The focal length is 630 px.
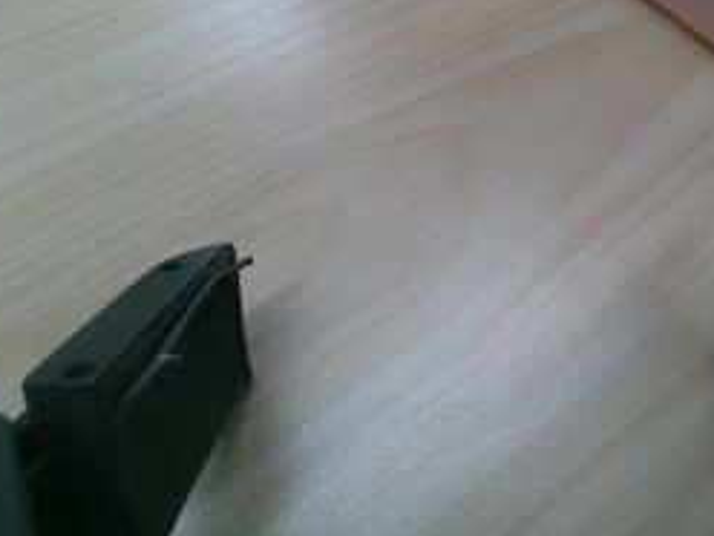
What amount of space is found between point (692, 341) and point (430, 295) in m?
0.045

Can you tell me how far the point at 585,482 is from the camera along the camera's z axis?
0.304ft

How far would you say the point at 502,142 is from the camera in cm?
12.2

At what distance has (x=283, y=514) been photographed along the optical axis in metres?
0.096

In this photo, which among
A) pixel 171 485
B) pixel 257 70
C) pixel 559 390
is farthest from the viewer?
pixel 257 70

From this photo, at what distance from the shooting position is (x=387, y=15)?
14.0cm

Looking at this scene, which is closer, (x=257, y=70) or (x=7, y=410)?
(x=7, y=410)

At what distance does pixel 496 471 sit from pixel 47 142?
0.106m

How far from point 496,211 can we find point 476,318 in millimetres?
22

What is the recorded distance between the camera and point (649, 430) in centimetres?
9.5

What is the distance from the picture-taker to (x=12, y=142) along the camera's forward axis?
13.2 centimetres

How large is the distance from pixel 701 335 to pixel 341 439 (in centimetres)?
6.2

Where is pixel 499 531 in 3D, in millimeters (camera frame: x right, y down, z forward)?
(21, 39, 91)

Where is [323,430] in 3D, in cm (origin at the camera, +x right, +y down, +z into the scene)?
(-0.5, 2.5, 10.0)

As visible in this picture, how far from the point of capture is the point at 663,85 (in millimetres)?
124

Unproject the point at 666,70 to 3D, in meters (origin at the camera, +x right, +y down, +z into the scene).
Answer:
(0.067, -0.043, 0.126)

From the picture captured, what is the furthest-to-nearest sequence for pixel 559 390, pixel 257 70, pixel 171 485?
pixel 257 70, pixel 559 390, pixel 171 485

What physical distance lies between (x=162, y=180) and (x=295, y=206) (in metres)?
0.027

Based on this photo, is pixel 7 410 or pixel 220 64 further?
pixel 220 64

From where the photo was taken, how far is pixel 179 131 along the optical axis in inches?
5.11

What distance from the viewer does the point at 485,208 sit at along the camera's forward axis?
115 mm

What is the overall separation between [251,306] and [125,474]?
0.155ft

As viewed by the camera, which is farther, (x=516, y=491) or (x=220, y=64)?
(x=220, y=64)
